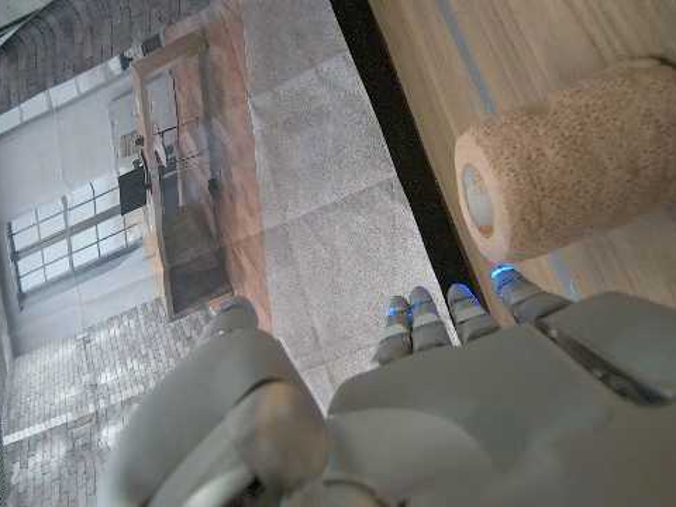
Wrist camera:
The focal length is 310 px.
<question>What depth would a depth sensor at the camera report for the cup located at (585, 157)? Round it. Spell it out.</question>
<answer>eleven centimetres</answer>
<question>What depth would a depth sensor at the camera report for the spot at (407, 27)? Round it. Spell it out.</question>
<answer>forty-two centimetres</answer>
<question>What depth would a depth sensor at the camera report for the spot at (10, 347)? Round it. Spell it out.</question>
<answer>fifty-nine centimetres</answer>
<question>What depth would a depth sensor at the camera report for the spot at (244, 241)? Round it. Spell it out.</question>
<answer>fifty-three centimetres</answer>
